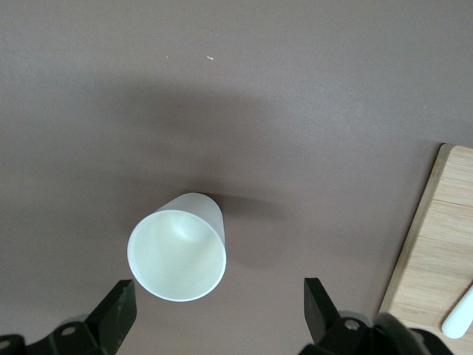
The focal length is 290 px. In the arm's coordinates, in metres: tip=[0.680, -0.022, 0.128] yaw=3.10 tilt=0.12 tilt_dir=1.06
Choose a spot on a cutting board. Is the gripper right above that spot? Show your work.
Cutting board: pixel (432, 275)
Where the gripper would land: (226, 244)
Gap right in the picture ≈ 0.198 m
Gap up in the picture ≈ -0.063 m
Picture right, in the arm's axes = (cos(yaw), sin(yaw)) = (cos(3.10), sin(3.10)) = (-0.999, 0.042)
Picture up, in the arm's axes = (-sin(yaw), cos(yaw)) = (-0.042, -0.999)
Move = gap right * picture right + gap up * picture up = 0.198 * (-0.999, 0.042) + (-0.063) * (-0.042, -0.999) = (-0.195, 0.071) m
Goal = tip + move = (0.680, -0.022) + (-0.195, 0.071) = (0.485, 0.049) m
Distance to move = sqrt((-0.195)^2 + 0.071^2) = 0.208 m
Lined up (within 0.02 m)? 0.208 >= 0.02, so no
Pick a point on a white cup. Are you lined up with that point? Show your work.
White cup: pixel (176, 245)
Where the gripper would land: (226, 244)
Gap right in the picture ≈ -0.055 m
Gap up in the picture ≈ -0.030 m
Picture right, in the arm's axes = (cos(yaw), sin(yaw)) = (cos(3.10), sin(3.10)) = (-0.999, 0.042)
Picture up, in the arm's axes = (-sin(yaw), cos(yaw)) = (-0.042, -0.999)
Move = gap right * picture right + gap up * picture up = -0.055 * (-0.999, 0.042) + (-0.030) * (-0.042, -0.999) = (0.056, 0.028) m
Goal = tip + move = (0.680, -0.022) + (0.056, 0.028) = (0.736, 0.006) m
Distance to move = sqrt(0.056^2 + 0.028^2) = 0.063 m
Lined up (within 0.02 m)? 0.063 >= 0.02, so no
